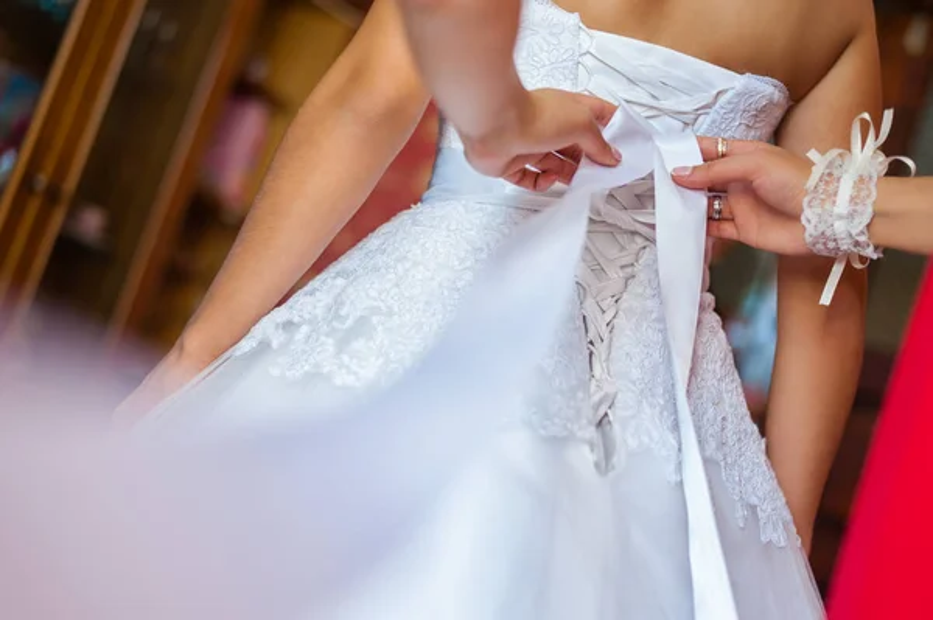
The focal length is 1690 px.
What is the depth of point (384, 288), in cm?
138.4
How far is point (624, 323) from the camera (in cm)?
140.1
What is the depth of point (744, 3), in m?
1.47
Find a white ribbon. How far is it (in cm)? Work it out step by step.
Location: (854, 170)
Endpoints: (824, 305), (870, 115)
Apparent span = √((870 - 824)² + (305 - 115)²) = 195 px
True span ≈ 17.0 cm
Distance = focal length × true span / apparent span = 1690 × 17.0 / 195 = 147.3 cm
